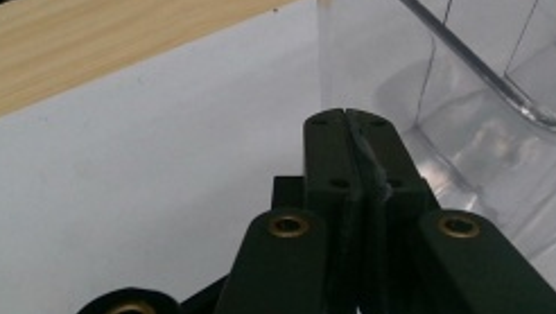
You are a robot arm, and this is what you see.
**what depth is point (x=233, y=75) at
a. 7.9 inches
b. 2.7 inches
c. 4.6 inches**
a.

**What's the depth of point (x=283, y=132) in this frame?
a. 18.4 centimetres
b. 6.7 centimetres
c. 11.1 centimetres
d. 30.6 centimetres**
a.

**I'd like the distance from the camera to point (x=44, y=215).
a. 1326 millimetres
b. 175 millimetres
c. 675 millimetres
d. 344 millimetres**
b.

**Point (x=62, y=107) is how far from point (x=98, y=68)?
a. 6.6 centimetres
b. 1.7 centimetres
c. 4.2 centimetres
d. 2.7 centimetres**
c.

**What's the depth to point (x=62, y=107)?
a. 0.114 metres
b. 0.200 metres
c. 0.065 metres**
b.

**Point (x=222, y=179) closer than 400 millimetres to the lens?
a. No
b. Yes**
b.

